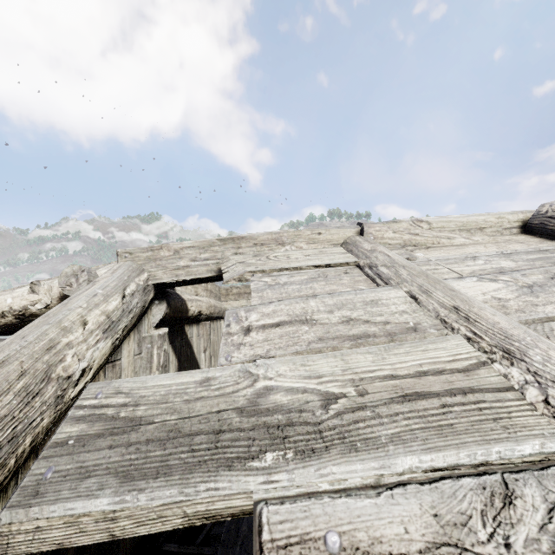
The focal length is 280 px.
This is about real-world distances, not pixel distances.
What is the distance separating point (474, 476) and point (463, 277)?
142 centimetres

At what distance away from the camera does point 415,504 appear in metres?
0.75

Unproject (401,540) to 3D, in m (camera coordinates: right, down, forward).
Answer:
(0.30, 0.65, 0.68)

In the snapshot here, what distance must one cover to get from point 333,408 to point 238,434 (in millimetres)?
357

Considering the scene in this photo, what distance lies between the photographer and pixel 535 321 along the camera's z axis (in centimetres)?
140

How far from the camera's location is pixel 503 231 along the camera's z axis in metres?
3.04

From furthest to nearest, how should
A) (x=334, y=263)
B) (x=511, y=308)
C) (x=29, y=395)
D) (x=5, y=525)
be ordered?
1. (x=334, y=263)
2. (x=511, y=308)
3. (x=29, y=395)
4. (x=5, y=525)

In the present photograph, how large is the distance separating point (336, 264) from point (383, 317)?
0.97m

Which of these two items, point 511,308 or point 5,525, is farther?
point 511,308

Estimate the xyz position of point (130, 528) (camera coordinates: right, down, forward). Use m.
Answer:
(-0.43, 0.74, 0.82)

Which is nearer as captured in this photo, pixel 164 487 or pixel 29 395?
pixel 164 487

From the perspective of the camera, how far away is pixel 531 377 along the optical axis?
3.34ft

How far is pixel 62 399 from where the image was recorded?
60.2 inches

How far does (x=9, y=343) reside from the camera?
1.52 meters

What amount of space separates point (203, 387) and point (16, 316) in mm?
3152

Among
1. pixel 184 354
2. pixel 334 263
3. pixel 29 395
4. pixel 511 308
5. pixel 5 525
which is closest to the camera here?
pixel 5 525

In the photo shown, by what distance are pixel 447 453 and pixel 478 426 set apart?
0.17 meters

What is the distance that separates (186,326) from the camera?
14.4ft

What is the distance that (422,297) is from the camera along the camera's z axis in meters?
1.65

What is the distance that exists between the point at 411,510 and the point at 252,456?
47 centimetres

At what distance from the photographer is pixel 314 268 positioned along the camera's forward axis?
2.46 meters

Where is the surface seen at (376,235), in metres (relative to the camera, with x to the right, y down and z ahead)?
(1.03, -0.43, 2.87)

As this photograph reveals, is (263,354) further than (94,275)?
No
